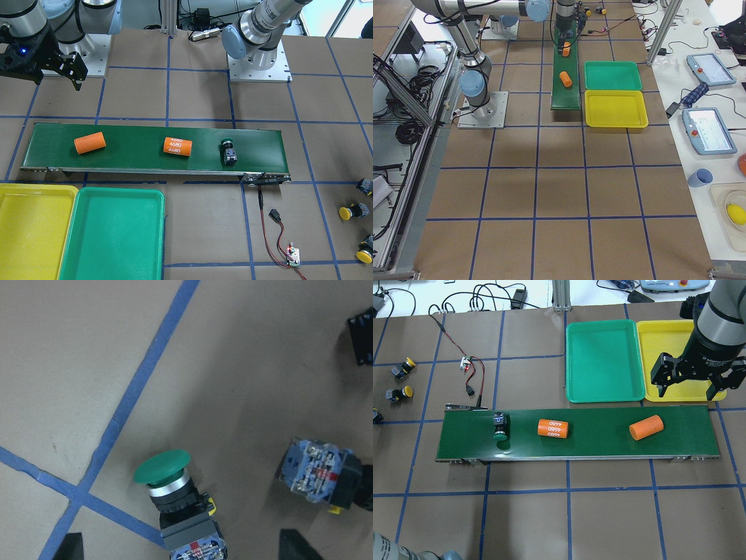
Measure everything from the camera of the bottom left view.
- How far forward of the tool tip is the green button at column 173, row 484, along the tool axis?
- approx. 3.7 cm
